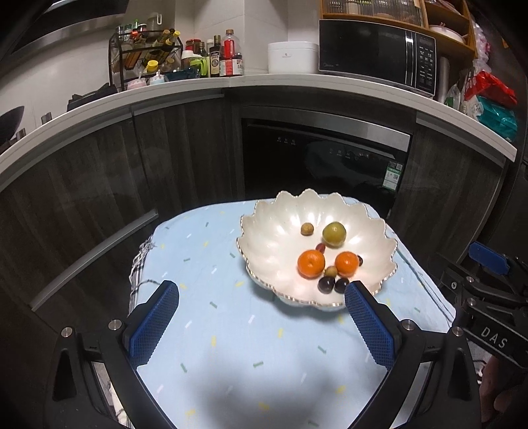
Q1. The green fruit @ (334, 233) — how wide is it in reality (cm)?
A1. Around 4.7 cm

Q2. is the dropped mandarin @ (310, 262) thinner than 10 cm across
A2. Yes

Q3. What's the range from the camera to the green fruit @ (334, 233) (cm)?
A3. Around 36.6 cm

